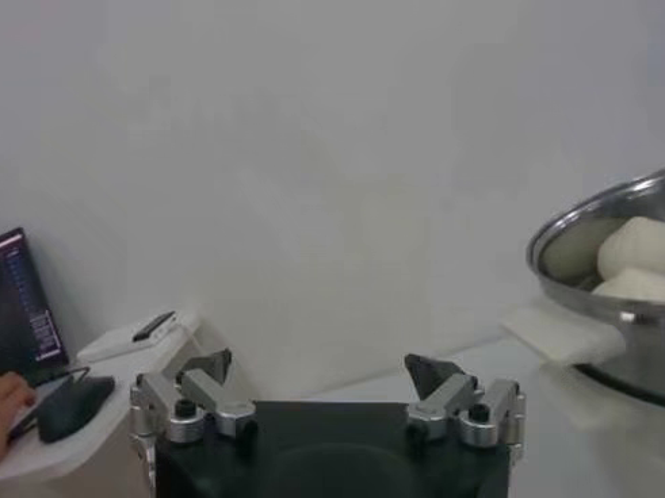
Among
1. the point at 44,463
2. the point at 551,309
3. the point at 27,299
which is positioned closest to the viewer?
the point at 551,309

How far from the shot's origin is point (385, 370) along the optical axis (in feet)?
2.405

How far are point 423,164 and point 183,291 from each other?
0.437m

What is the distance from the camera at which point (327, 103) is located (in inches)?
25.28

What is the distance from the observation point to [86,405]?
47.5 cm

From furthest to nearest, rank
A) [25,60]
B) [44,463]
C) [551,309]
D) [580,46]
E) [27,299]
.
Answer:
[27,299]
[25,60]
[580,46]
[44,463]
[551,309]

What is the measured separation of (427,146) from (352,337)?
0.318 m

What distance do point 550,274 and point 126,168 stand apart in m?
0.618

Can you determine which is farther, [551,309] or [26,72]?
[26,72]

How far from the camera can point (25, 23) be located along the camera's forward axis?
2.149 feet

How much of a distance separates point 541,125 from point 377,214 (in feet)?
0.822

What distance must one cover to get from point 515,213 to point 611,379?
378 millimetres

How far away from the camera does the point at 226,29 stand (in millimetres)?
629

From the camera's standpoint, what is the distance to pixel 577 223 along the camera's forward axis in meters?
0.444

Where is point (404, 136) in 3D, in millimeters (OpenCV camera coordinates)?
(101, -161, 643)

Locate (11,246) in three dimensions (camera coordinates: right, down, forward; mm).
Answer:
(-546, -4, 717)

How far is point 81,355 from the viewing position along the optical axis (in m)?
0.699

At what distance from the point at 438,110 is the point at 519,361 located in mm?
365

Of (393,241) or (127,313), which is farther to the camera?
(127,313)

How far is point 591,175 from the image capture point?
2.064ft

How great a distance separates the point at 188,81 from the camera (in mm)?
653

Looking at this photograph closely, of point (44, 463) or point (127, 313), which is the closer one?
point (44, 463)

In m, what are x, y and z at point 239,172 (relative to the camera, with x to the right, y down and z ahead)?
(-0.145, -0.118, 0.680)
